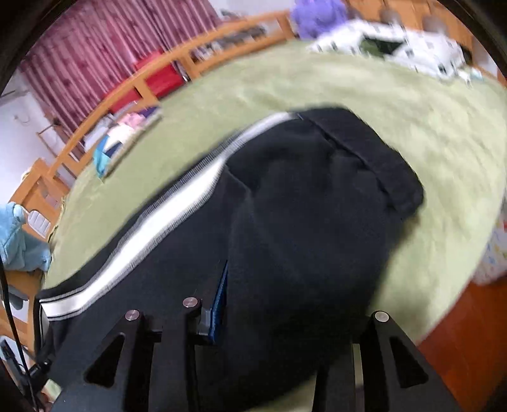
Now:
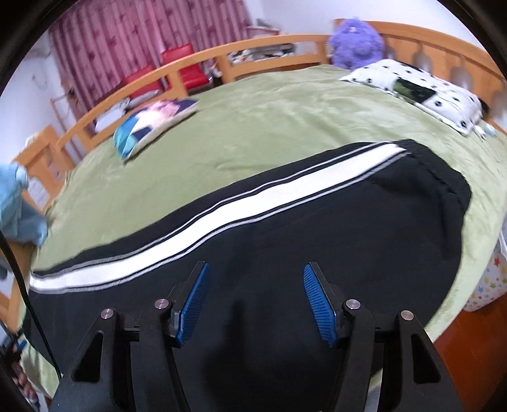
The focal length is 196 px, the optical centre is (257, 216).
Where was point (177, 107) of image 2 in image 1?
[143, 116]
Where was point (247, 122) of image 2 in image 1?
[202, 117]
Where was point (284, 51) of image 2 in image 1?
[253, 36]
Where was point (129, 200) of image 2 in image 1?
[105, 215]
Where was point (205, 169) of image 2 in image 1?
[158, 174]
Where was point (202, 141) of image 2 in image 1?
[162, 146]
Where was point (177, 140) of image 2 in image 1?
[144, 149]
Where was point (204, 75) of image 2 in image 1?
[180, 75]
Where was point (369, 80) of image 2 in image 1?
[333, 44]
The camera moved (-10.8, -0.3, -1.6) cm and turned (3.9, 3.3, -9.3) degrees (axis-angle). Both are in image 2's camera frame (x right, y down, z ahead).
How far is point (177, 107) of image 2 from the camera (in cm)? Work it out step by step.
In image 1: (143, 116)
Lens distortion: too large to triangulate
Depth ≈ 60.6 cm
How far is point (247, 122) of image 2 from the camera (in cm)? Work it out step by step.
In image 1: (202, 117)
Lens distortion: too large to triangulate
Depth ≈ 48.7 cm
